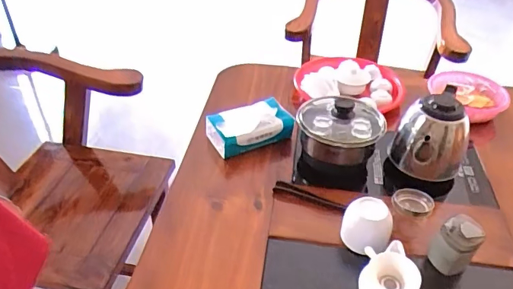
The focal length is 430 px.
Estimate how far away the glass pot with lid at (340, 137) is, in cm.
83.9
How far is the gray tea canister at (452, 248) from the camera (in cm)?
63.8
